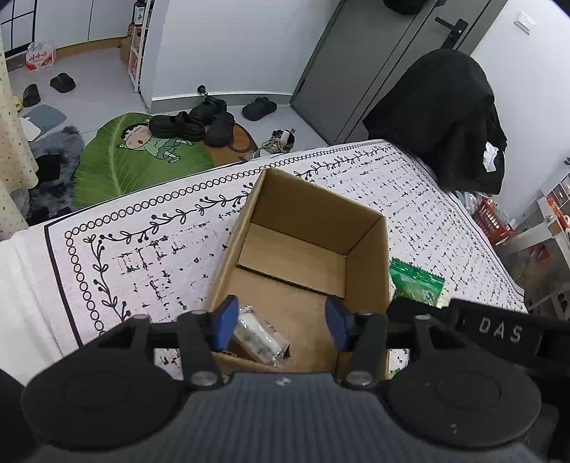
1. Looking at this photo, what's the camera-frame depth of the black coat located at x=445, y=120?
0.526m.
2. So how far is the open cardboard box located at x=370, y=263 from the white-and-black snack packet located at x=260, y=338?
0.148m.
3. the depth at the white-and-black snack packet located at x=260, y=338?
0.210m.
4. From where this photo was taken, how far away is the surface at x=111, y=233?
0.256m.
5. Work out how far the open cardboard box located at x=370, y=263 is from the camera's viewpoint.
0.283m.
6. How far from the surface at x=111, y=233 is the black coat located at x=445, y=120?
0.721m.
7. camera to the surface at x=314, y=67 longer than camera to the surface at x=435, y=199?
Yes.
